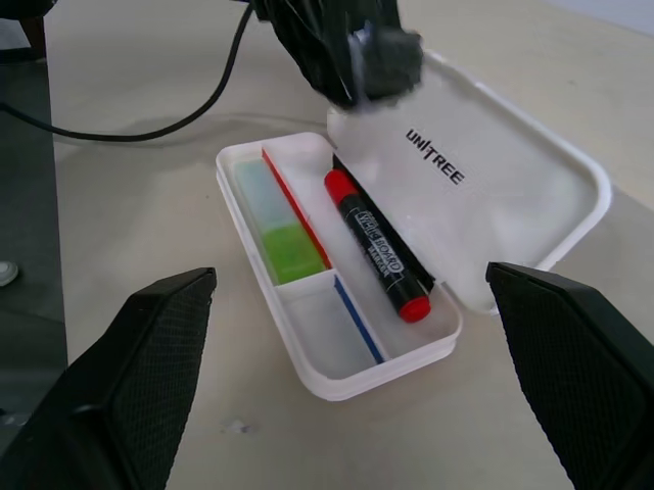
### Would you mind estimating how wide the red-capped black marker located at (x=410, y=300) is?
roughly 1.4 centimetres

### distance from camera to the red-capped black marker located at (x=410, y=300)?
19.0 centimetres from the camera.

